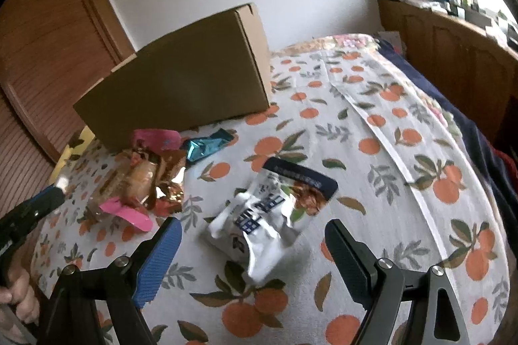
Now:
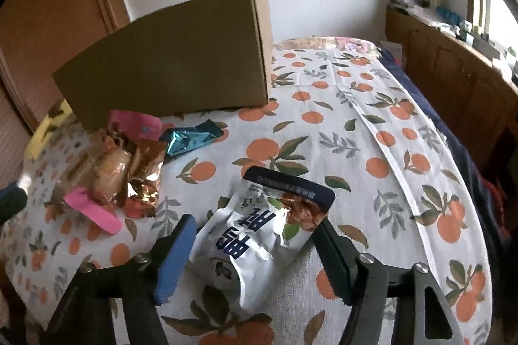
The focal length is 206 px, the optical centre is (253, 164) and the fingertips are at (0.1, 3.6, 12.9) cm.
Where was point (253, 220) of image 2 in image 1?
[266, 204]
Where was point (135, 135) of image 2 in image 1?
[158, 148]
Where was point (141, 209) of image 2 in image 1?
[169, 207]
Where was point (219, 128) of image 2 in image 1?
[230, 134]
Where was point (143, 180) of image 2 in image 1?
[169, 183]
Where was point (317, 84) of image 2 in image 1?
[312, 84]
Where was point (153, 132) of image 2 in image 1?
[173, 143]
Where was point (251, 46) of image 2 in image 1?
[246, 61]
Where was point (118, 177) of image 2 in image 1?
[148, 184]
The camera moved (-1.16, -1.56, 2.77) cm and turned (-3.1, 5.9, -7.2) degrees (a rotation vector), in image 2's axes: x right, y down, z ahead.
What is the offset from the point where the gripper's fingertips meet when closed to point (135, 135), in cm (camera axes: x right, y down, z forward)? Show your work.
Same point in image 1: (158, 148)
Lens distortion: noticeable, but triangulation still works here
Corrected for the turn = (158, 148) rotated by (3.1, -5.9, 7.2) degrees = (134, 122)
Shift in y = 122 − 135 = -13 px
Pixels from centre = 122 − 164 = -42 px
Depth = (focal length × move down − pixels from centre × move ahead) / shift = (206 × (-1.56) − (-42) × 2.77) / (-13) = (-321.36 − (-116.34)) / (-13) = -205.02 / (-13) = 15.8 cm
Right of the camera ≈ -10.4 cm
Down from the camera ≈ -2.5 cm
Offset = (right, down, depth) − fingertips = (-10.4, -2.5, 15.8) − (0.1, 3.6, 12.9) = (-10.5, -6.1, 2.9) cm
Between the fingers? no
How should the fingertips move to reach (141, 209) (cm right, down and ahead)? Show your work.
Same point in image 1: (169, 207)
Lens distortion: too large to triangulate
Estimated depth ≈ 14.1 cm
Right of the camera ≈ -8.8 cm
Down from the camera ≈ 3.6 cm
Offset = (right, down, depth) − fingertips = (-8.8, 3.6, 14.1) − (0.1, 3.6, 12.9) = (-8.9, 0.0, 1.2) cm
Between the fingers? no
